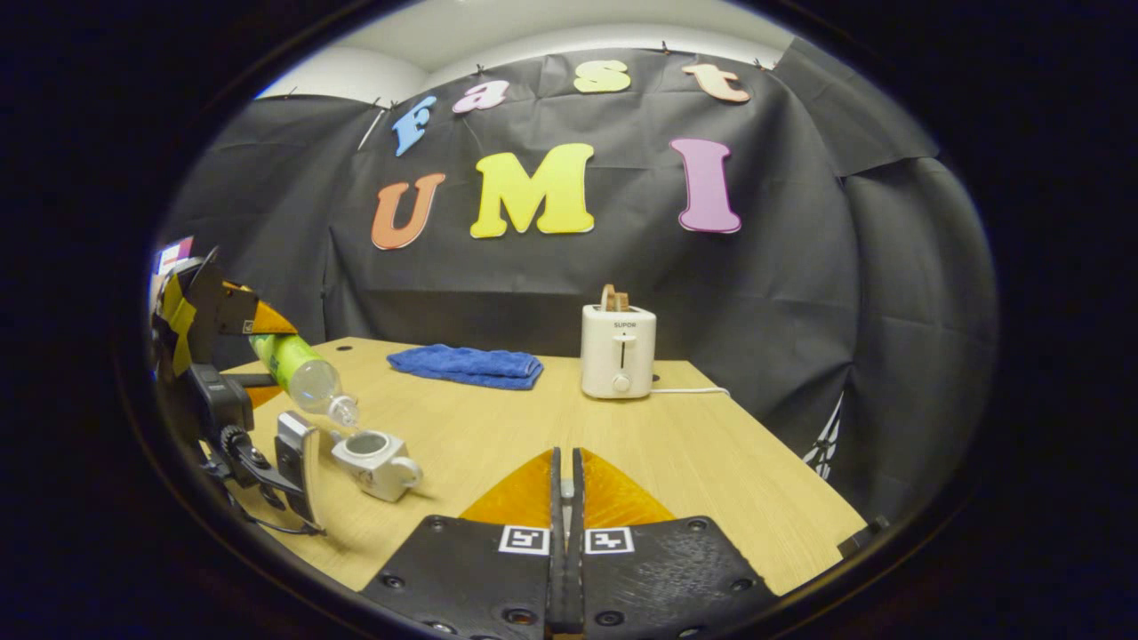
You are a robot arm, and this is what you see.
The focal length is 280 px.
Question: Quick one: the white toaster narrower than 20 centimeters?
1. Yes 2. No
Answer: 1.

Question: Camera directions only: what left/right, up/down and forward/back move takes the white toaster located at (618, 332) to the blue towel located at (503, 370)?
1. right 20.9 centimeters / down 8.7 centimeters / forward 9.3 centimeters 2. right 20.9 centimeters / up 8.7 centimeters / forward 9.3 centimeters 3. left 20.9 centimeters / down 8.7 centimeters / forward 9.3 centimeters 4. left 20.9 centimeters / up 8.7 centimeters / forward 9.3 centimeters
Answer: 3.

